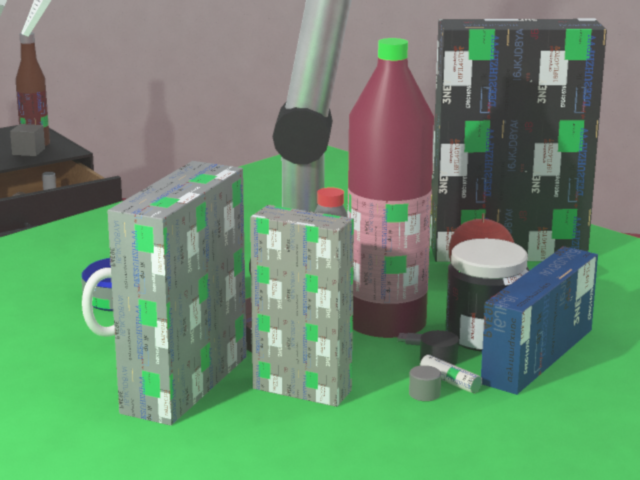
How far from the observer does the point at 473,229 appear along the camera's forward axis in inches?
60.60

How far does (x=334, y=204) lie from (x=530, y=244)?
0.886 ft

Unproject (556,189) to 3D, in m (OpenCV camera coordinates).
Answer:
(0.282, -0.060, 1.594)

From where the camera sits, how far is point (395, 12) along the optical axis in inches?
154.48

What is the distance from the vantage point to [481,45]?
1.527 m

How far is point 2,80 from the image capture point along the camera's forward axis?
4239 mm

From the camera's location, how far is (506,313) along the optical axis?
50.55 inches

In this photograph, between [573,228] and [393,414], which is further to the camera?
[573,228]

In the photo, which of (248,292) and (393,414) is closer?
(393,414)

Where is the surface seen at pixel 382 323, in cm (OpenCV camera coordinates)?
(6.6, 8.9, 142.0)

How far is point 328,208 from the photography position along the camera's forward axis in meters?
1.503

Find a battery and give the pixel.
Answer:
[454,374]

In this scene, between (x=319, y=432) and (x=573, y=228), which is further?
(x=573, y=228)

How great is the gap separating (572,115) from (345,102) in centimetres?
251.5

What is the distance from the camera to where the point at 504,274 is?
1.361 m

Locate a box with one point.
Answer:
(517, 130)

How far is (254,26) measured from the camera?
4.020m

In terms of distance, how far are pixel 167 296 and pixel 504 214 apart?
1.788 ft

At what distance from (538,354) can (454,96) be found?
36.1 cm
